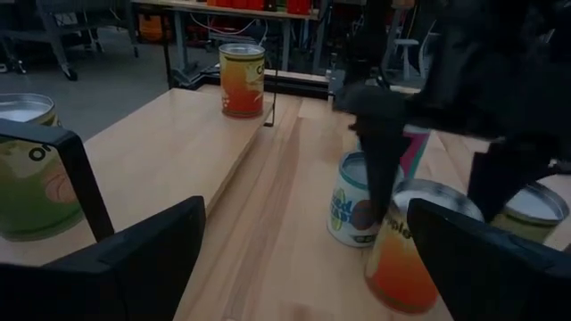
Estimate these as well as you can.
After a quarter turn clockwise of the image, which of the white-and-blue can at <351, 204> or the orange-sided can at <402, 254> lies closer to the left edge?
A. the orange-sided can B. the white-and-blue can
A
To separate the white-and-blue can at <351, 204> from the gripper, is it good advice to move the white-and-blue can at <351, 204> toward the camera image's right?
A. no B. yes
B
